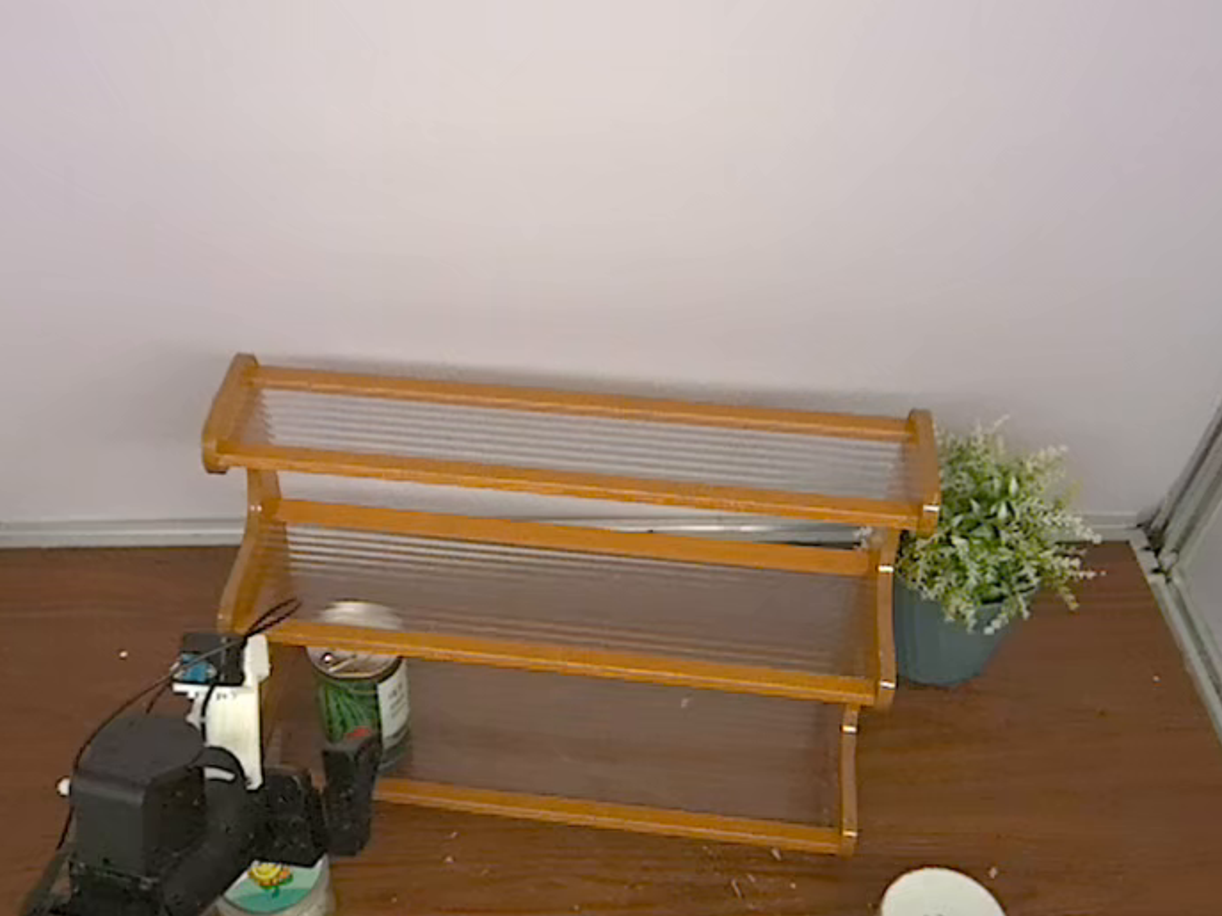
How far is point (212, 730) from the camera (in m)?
0.743
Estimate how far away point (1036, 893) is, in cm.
98.7
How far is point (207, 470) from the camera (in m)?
0.883
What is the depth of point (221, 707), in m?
0.746
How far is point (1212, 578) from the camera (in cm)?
123.1
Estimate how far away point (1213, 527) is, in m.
1.222
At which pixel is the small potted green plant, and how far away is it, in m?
(1009, 543), 0.981 m
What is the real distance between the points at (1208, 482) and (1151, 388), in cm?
11.2
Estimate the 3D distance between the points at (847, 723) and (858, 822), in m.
0.086
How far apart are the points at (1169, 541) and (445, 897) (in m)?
0.791
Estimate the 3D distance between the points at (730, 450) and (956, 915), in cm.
34.8
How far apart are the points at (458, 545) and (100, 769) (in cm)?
41.9
